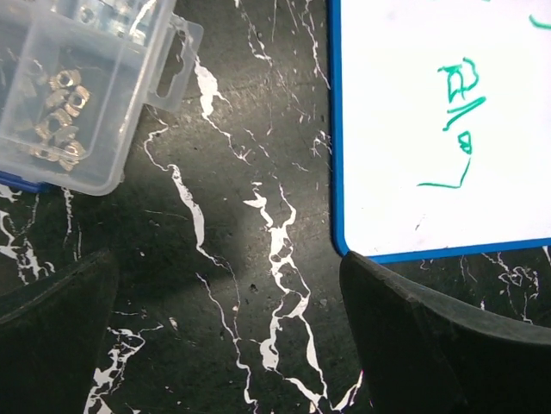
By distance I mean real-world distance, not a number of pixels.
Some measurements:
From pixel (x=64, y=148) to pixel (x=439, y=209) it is 22.7 cm.
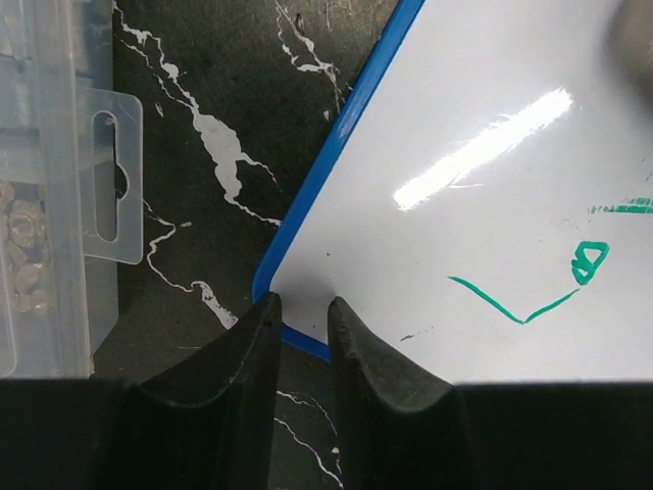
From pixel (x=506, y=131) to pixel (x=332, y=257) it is 6.6 cm.
